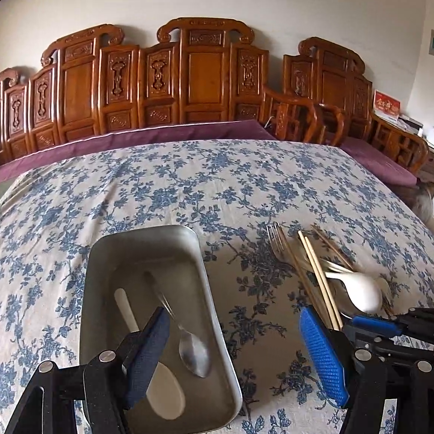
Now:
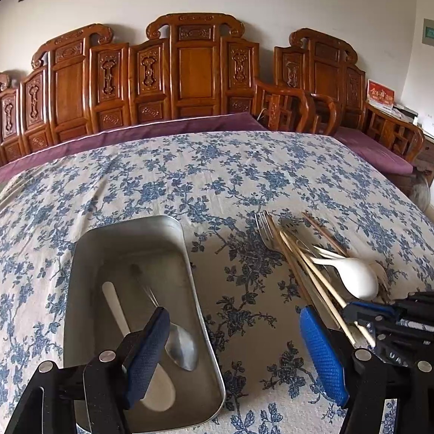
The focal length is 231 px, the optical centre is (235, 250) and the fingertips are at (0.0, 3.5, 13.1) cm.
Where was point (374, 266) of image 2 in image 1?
[379, 280]
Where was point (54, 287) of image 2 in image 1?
[64, 291]
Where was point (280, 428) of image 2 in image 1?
[288, 432]
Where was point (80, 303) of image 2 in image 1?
[94, 309]
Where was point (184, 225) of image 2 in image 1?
[197, 234]
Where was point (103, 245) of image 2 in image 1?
[115, 252]
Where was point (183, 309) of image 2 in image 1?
[196, 318]
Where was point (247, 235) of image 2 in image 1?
[258, 246]
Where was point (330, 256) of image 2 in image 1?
[337, 269]
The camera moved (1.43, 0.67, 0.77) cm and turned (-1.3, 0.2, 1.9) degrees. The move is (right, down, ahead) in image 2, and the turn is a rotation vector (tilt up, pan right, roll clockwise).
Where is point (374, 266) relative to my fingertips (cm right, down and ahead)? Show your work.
Same point in image 1: (379, 280)
Lens distortion: too large to triangulate
Depth ≈ 27.2 cm
Right of the camera ≈ 18.9 cm
Down from the camera ≈ 2.1 cm
Offset = (right, down, depth) - fingertips = (18.9, 2.1, 27.2) - (0.0, 3.5, 13.1) = (18.9, -1.4, 14.1) cm
Between the fingers? no
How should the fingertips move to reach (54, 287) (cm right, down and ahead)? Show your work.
Same point in image 1: (64, 291)
Lens distortion: too large to triangulate
Depth ≈ 22.4 cm
Right of the camera ≈ -23.1 cm
Down from the camera ≈ 4.7 cm
Offset = (right, down, depth) - fingertips = (-23.1, 4.7, 22.4) - (0.0, 3.5, 13.1) = (-23.1, 1.2, 9.3) cm
Between the fingers? no
